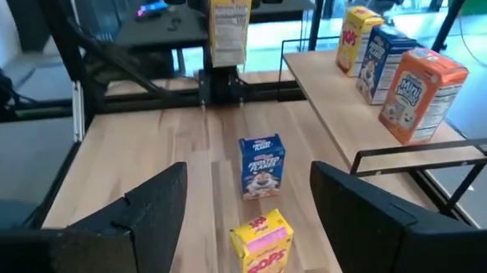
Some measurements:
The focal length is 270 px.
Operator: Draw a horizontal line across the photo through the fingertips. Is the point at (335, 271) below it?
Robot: Yes
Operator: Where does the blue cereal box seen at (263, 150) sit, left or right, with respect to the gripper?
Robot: Right
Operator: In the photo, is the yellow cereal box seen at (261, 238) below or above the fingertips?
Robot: Below
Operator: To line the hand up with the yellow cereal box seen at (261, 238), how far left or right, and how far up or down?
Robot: Right: 1.2 inches and down: 7.3 inches
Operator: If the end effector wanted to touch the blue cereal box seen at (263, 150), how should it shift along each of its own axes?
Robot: Right: 2.0 inches, down: 5.5 inches and forward: 12.2 inches
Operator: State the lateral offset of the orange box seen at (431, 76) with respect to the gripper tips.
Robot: Right: 10.0 inches
